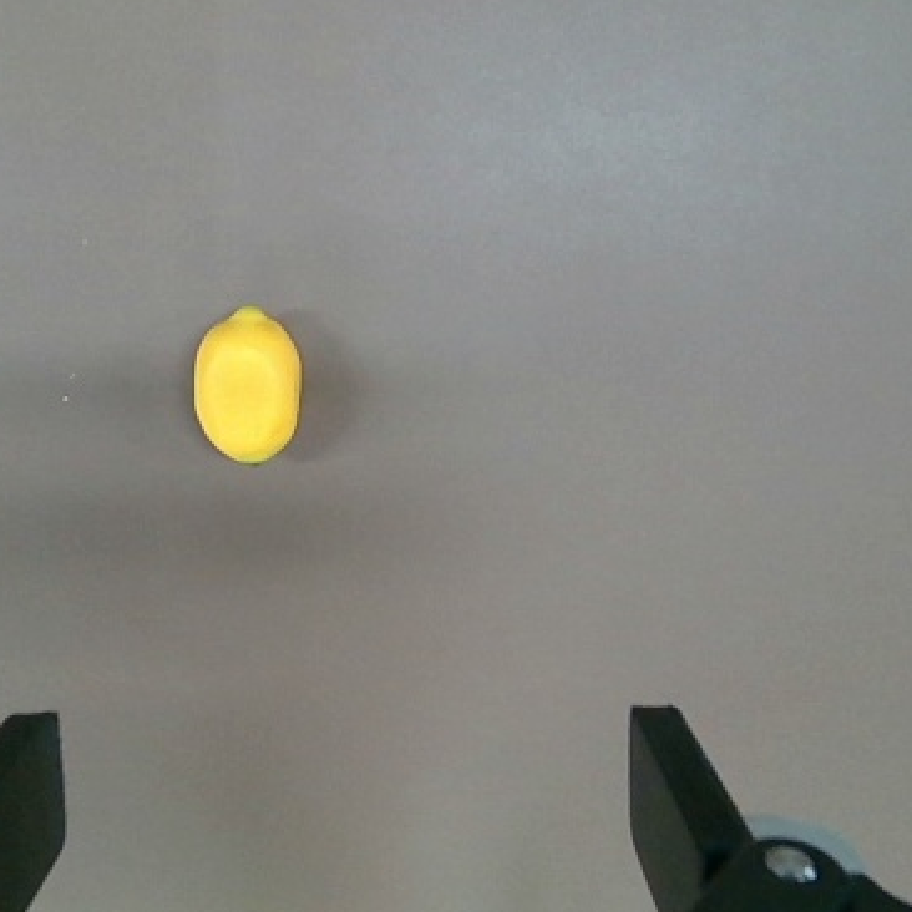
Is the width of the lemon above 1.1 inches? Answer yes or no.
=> yes
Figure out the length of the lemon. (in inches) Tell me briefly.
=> I'd say 3.6 inches.
